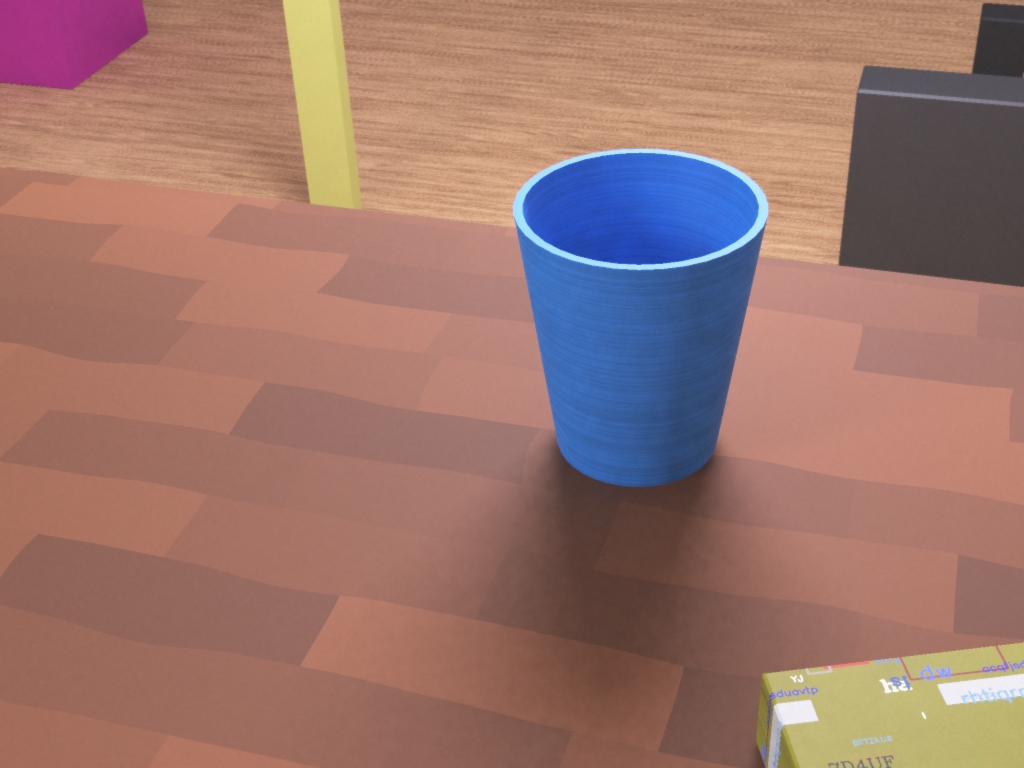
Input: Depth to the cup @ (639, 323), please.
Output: Approximately 0.451 m.
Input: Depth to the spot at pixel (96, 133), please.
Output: Approximately 2.984 m.
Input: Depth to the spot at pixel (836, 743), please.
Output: Approximately 0.368 m.
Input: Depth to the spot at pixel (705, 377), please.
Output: Approximately 0.475 m.
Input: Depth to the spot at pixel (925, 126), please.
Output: Approximately 2.086 m.
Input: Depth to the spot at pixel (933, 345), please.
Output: Approximately 0.567 m.
